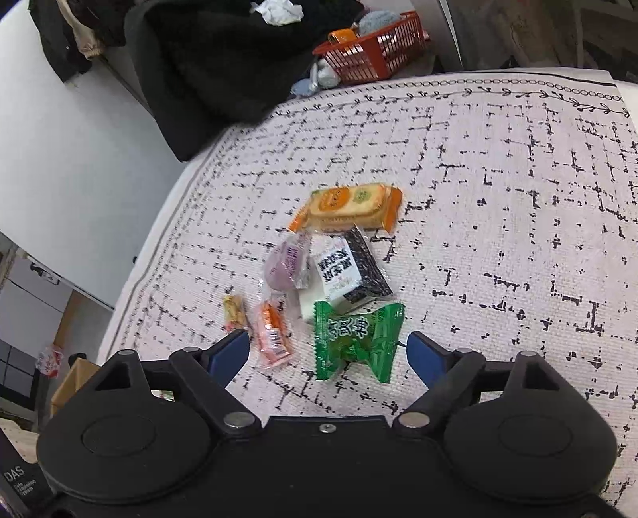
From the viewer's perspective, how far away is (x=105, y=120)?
97.9 cm

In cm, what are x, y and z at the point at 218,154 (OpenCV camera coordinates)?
(-18.8, -18.7, 47.1)

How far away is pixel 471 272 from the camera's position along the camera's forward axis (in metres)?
0.184

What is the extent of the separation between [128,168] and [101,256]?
43.5 cm

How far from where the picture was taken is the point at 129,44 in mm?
336

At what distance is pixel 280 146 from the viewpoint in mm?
380

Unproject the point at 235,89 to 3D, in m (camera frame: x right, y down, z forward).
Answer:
(-0.151, -0.286, 0.416)

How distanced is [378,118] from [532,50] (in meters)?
0.462

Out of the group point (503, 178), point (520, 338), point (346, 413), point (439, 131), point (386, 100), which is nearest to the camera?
point (520, 338)

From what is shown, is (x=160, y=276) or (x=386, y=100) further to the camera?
(x=160, y=276)

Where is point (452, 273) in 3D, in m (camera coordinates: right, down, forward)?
(0.085, 0.008, 0.190)

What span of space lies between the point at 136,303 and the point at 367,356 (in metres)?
0.391

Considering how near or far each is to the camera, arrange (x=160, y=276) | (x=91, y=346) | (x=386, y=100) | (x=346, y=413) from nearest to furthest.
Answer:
(x=346, y=413), (x=386, y=100), (x=160, y=276), (x=91, y=346)

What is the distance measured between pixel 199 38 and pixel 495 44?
2.064 feet

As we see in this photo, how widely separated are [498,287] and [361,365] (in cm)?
10.5

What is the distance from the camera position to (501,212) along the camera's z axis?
0.631 feet

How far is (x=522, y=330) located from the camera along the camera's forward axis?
0.497 feet

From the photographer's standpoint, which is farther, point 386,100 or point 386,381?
point 386,100

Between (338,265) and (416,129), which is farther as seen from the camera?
(416,129)

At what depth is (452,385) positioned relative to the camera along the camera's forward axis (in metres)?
0.070

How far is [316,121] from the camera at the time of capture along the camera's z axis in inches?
14.72

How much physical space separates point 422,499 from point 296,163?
34.9 centimetres

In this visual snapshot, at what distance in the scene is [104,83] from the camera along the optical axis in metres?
0.916
